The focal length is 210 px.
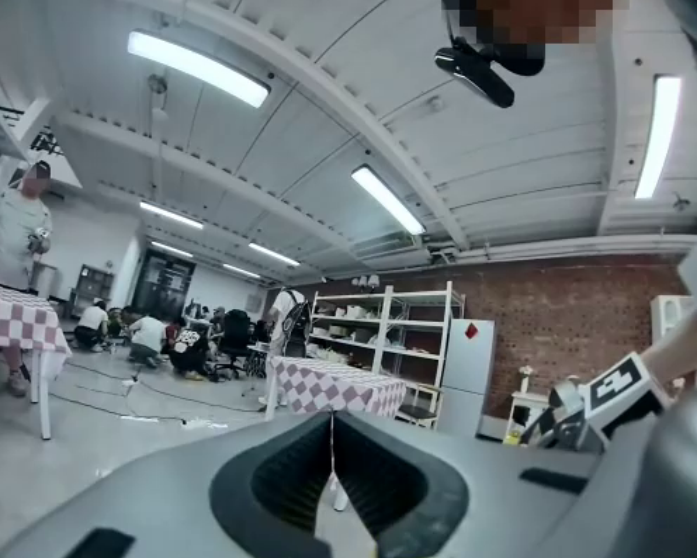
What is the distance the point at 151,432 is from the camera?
2.991ft

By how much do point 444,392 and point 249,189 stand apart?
3775 mm

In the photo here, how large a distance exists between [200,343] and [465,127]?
3.968 metres

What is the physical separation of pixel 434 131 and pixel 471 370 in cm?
249.9

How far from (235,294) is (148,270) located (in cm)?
251.2

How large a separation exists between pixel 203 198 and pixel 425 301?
4224 mm

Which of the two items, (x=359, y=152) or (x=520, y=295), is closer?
(x=359, y=152)

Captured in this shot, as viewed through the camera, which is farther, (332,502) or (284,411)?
(284,411)

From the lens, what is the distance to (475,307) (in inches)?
115.07

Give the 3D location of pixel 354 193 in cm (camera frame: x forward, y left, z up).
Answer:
(278.0, -9.3, 114.9)

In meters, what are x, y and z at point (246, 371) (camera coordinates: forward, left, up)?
(3.367, 1.858, -1.676)

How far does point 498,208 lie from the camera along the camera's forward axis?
93.54 inches

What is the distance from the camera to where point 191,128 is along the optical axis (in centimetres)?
185.9

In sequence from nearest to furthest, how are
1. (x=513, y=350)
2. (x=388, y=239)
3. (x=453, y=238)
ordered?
1. (x=513, y=350)
2. (x=453, y=238)
3. (x=388, y=239)

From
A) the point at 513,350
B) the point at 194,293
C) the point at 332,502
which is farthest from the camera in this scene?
the point at 194,293

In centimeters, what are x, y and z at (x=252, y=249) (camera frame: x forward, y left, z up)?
(489.9, 234.1, 76.6)

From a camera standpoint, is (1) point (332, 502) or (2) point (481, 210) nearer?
(1) point (332, 502)

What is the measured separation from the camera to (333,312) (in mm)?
4434

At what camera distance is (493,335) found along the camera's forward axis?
2.209m

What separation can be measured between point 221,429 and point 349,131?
2993 mm

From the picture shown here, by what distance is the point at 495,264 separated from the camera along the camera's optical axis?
2.914 meters

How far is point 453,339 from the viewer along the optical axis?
8.001 feet

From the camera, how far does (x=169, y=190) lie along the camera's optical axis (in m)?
2.988
